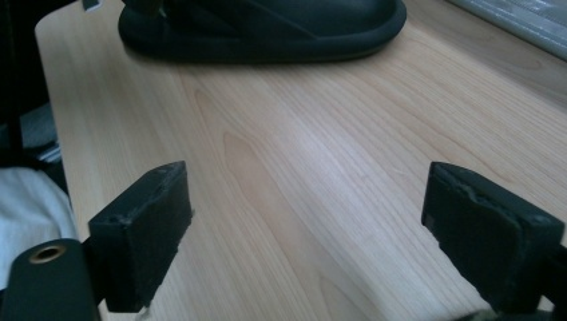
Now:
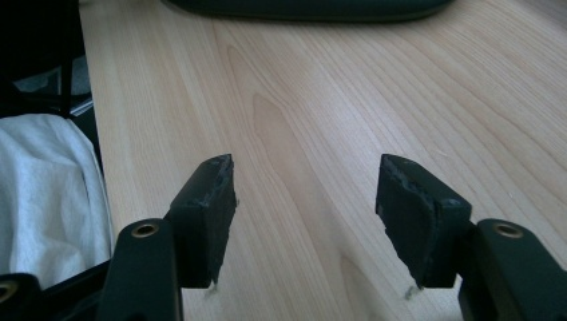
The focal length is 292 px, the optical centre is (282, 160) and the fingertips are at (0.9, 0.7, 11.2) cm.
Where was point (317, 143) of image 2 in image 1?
[287, 173]
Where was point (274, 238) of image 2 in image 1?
[255, 268]
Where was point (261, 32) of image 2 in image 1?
[226, 76]
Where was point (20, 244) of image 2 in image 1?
out of view
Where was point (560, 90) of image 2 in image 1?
[484, 109]
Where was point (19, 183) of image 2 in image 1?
out of view
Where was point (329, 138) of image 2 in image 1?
[297, 167]
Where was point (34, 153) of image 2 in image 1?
[6, 213]
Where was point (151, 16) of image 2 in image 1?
[118, 67]
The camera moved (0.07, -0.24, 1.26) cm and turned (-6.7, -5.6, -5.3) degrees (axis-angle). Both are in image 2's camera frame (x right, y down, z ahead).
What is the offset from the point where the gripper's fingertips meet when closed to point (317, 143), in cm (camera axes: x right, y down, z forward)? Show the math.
In image 1: (287, 173)
Lens distortion: small
Without the rotation = (287, 173) rotated by (6.7, 5.6, 5.3) degrees = (316, 141)
Disparity in y = 141 - 143 = -2 px, too small to triangulate
Depth by eye ≈ 18.9 cm
Right of the camera = (x - centre x) · depth / focal length = (317 - 282) · 18.9 / 292 = 2.3 cm
Down from the camera = (y - centre y) · depth / focal length = (143 - 160) · 18.9 / 292 = -1.1 cm
From the fingertips = (right, down, depth) - fingertips = (2.3, -1.1, 18.9) - (0.9, 0.7, 11.2) = (1.4, -1.8, 7.7) cm
Between the fingers? no
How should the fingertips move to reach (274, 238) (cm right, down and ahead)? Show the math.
In image 1: (255, 268)
Lens distortion: small
Without the rotation = (255, 268) rotated by (6.7, 5.6, 5.3) degrees = (276, 229)
Disparity in y = 229 - 238 = -9 px, too small to triangulate
Depth by eye ≈ 16.9 cm
Right of the camera = (x - centre x) · depth / focal length = (274 - 282) · 16.9 / 292 = -0.5 cm
Down from the camera = (y - centre y) · depth / focal length = (238 - 160) · 16.9 / 292 = 4.5 cm
From the fingertips = (right, down, depth) - fingertips = (-0.5, 4.5, 16.9) - (0.9, 0.7, 11.2) = (-1.4, 3.8, 5.7) cm
Between the fingers? no
